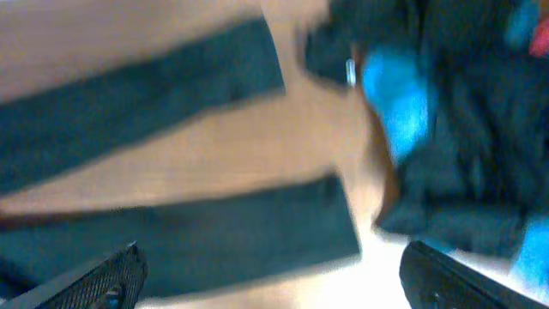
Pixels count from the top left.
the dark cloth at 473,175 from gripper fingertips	37.1 centimeters
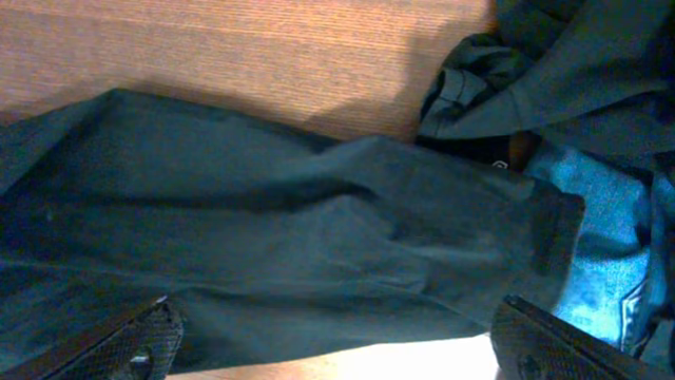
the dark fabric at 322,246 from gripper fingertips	21.5 centimeters
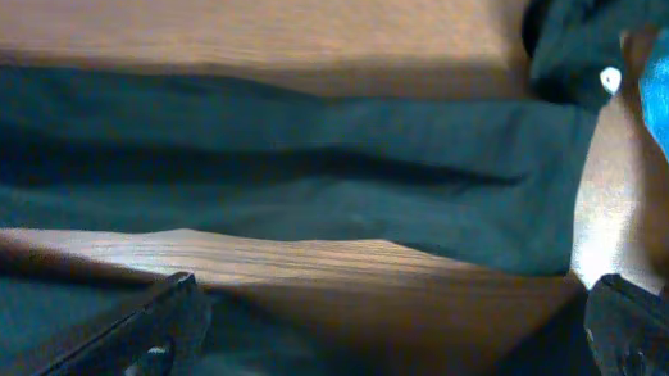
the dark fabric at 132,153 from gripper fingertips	33.9 centimeters
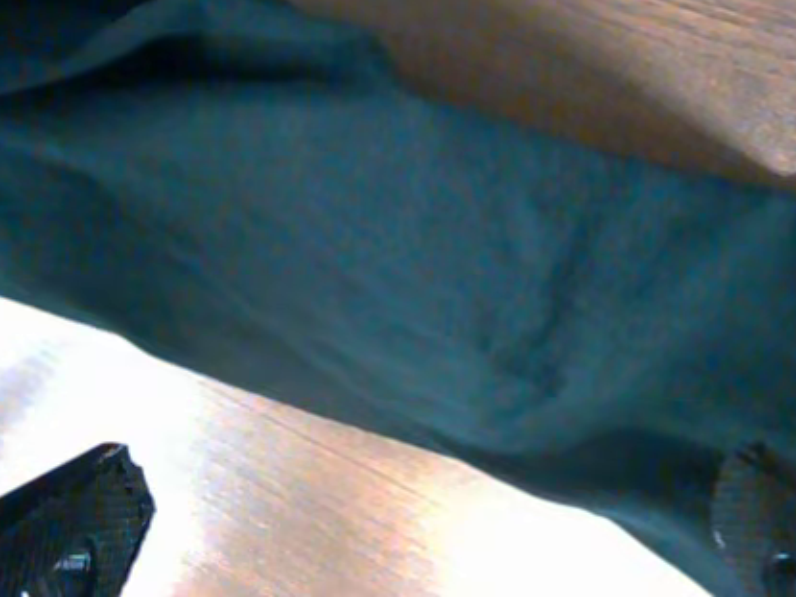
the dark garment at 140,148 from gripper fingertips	25.1 centimeters
